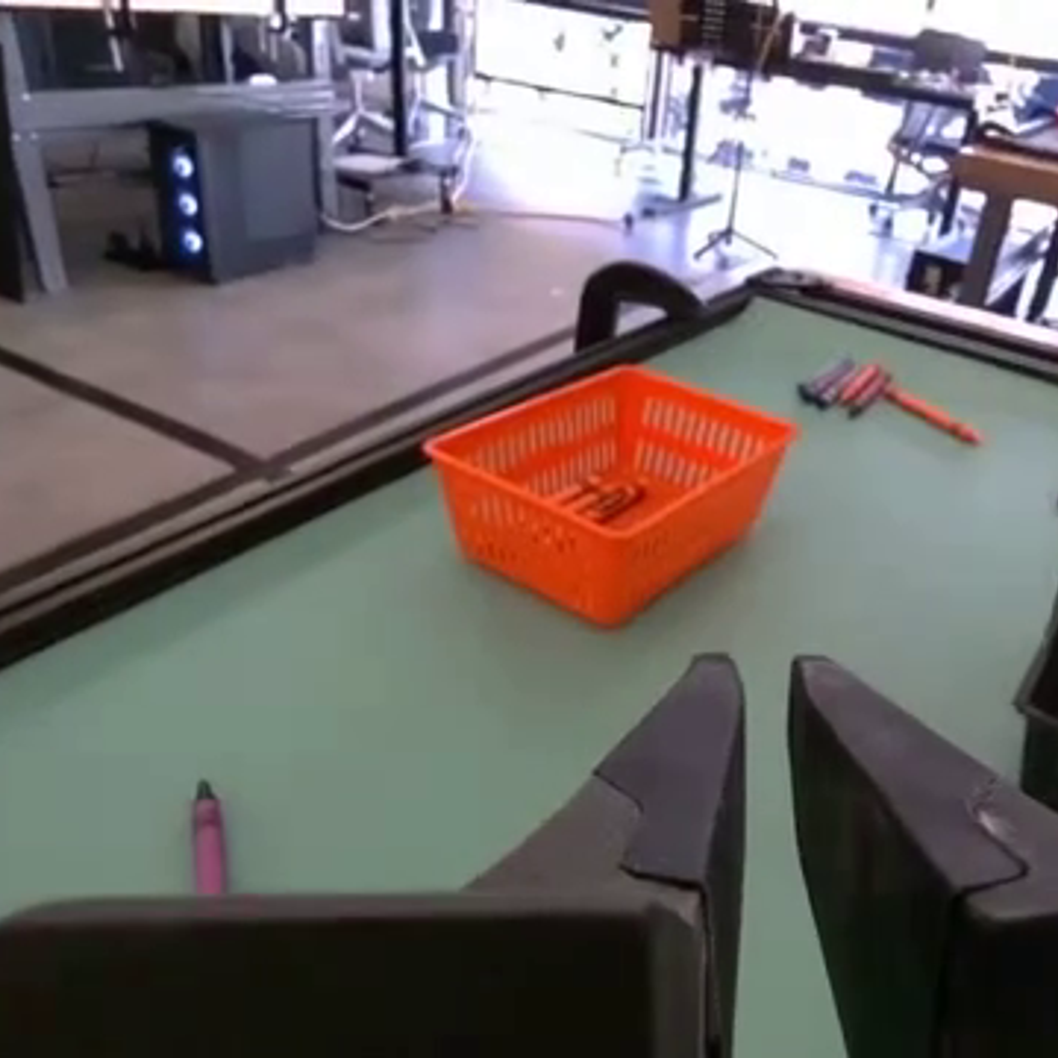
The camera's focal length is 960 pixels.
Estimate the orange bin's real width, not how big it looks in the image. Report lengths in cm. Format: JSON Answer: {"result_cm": 17.3}
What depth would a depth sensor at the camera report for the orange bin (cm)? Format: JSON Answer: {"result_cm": 52.5}
